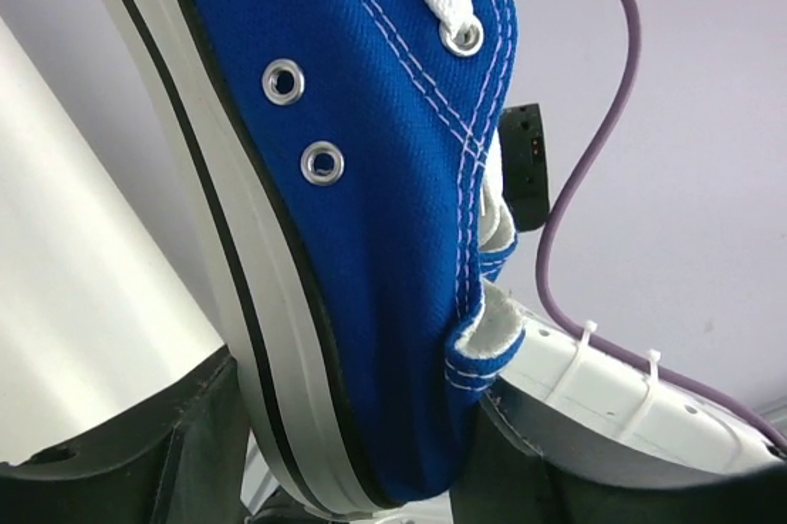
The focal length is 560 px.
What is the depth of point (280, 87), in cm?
8.8
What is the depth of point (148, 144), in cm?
65.8
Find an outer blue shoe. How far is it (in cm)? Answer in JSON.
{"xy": [330, 129], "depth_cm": 8.9}
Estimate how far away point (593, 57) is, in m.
0.552
